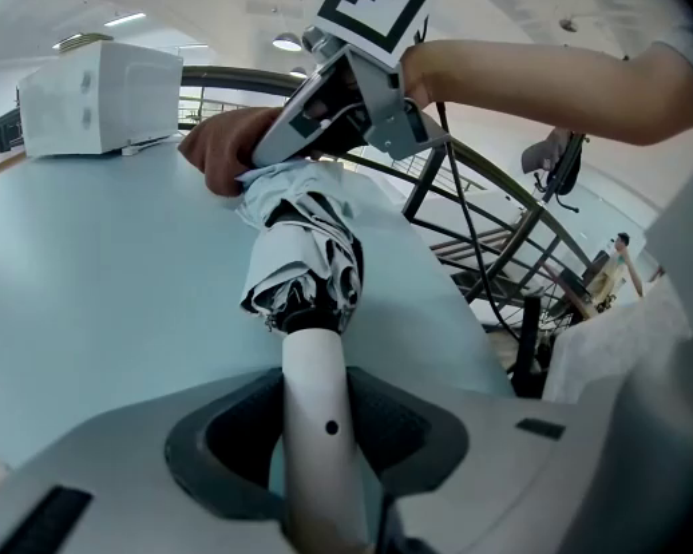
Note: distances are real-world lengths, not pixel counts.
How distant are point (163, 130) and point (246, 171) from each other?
0.555 metres

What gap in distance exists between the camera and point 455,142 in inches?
27.64

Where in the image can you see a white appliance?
(102, 95)

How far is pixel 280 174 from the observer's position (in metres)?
0.147

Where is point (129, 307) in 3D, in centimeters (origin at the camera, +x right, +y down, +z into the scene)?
(-14.5, 2.3, 8.9)

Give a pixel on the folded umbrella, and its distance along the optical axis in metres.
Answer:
[301,257], 0.100 metres

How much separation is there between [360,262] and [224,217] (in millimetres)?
181

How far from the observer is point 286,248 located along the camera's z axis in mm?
102

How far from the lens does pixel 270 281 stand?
9.8 centimetres

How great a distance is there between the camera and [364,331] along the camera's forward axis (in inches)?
6.11

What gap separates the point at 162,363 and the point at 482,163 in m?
1.107

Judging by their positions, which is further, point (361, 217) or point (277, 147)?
point (361, 217)

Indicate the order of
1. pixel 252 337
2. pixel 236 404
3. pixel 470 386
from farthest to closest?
1. pixel 470 386
2. pixel 252 337
3. pixel 236 404

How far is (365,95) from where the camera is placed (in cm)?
10.9

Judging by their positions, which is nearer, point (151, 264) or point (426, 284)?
point (151, 264)

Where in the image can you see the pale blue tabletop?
(60,270)

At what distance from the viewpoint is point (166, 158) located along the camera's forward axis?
0.940 feet

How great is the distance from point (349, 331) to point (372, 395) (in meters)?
0.072

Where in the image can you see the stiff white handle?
[316, 391]

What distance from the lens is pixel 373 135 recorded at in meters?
0.152

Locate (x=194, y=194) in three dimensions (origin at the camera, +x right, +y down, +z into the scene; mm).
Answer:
(-208, -115, 219)
